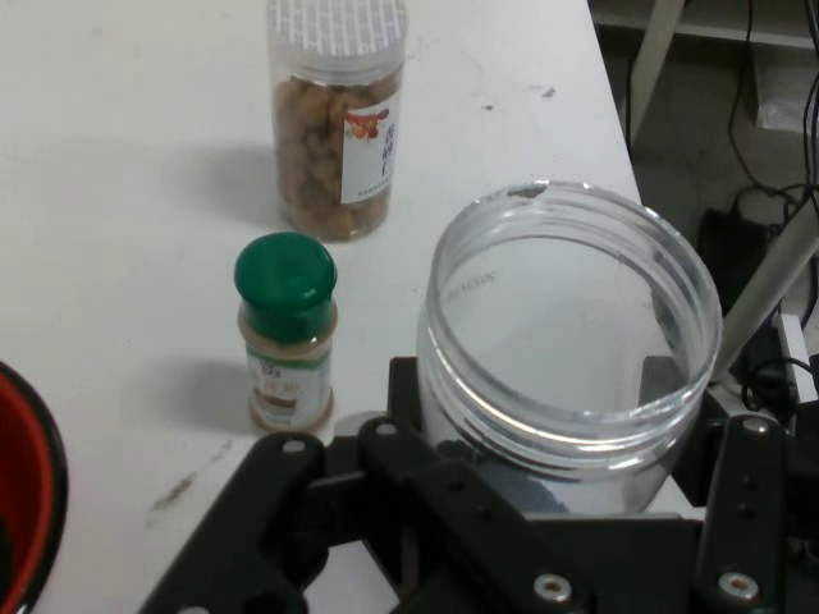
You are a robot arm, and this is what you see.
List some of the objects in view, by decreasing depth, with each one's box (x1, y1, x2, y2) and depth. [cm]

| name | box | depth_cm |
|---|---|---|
| white power strip | [773, 313, 819, 404] | 107.3 |
| jar of brown nuts | [267, 0, 407, 242] | 33.7 |
| green-capped spice bottle | [234, 233, 338, 431] | 27.1 |
| red and black bowl | [0, 362, 68, 614] | 26.9 |

